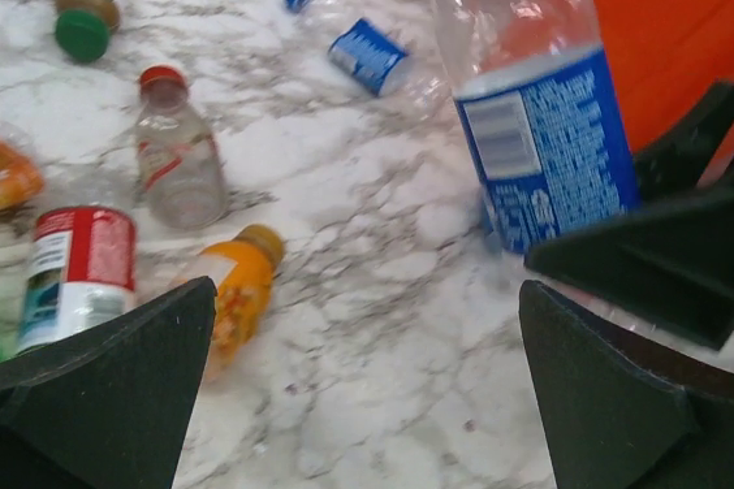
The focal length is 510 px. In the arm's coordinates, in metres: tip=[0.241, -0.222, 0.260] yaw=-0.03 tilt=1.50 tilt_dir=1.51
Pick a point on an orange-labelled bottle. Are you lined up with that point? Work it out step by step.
Orange-labelled bottle: pixel (242, 265)
Where the gripper would land if it went straight down: (227, 458)
Gap right in the picture ≈ -0.019 m (as if seen from straight overhead; perspective puts the point's pixel right of the landing spot)
Gap up in the picture ≈ 0.110 m
Picture right, in the arm's axes = (cos(yaw), sin(yaw)) = (cos(-0.03), sin(-0.03)) = (1.000, -0.030)
Picture up, in the arm's axes = (-sin(yaw), cos(yaw)) = (0.030, 1.000)
Move = gap right × picture right + gap up × picture up = -0.019 × (1.000, -0.030) + 0.110 × (0.030, 1.000) = (-0.016, 0.111) m
New position = tip + move = (0.241, -0.222) + (-0.016, 0.111) = (0.225, -0.111) m
Length of the move = √((-0.016)² + 0.111²) = 0.112 m
Lined up (within 0.02 m)? 0.112 ≥ 0.02, so no
